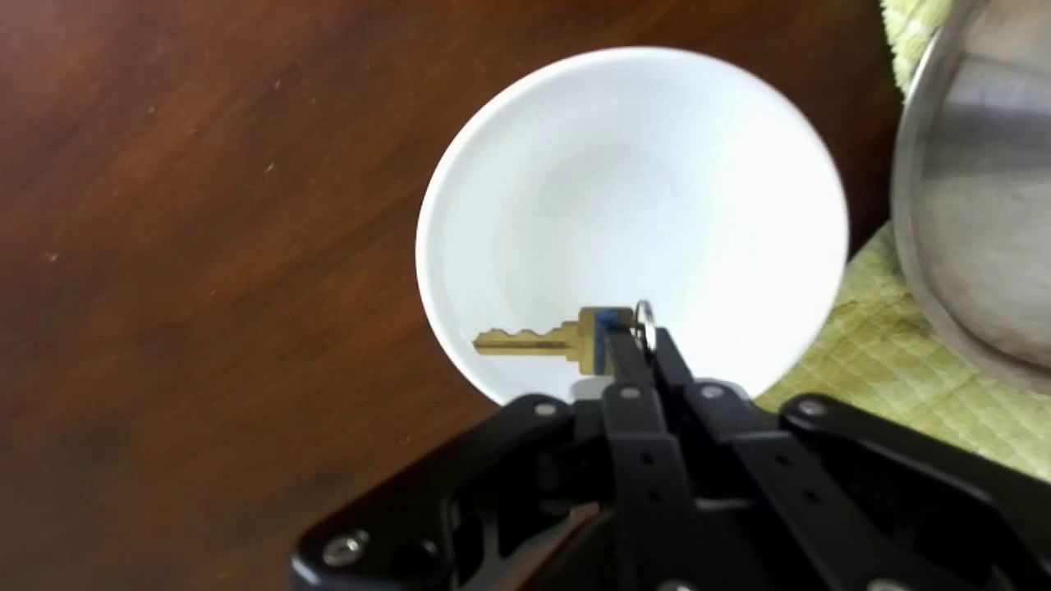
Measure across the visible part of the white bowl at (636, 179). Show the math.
Real span ≈ 12.7 cm
Opposite edges: (417, 230), (845, 216)
Span in pixels = √((845 − 417)² + (230 − 216)²) = 428 px
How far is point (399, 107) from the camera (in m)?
0.203
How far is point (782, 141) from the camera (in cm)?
17.4
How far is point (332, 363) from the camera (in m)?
0.253
